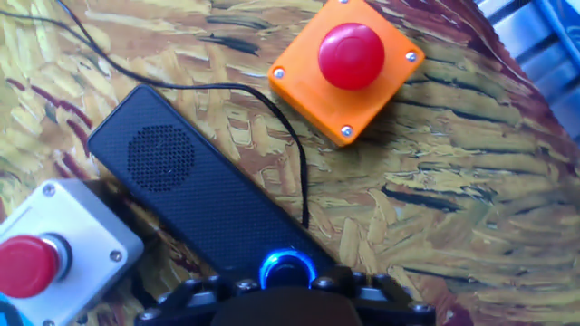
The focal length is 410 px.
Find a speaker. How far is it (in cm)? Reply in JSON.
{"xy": [218, 213], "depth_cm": 27.0}
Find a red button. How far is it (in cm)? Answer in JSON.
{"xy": [351, 54], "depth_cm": 24.2}
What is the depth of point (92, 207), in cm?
26.7
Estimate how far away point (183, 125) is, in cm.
27.2
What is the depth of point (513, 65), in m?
0.332
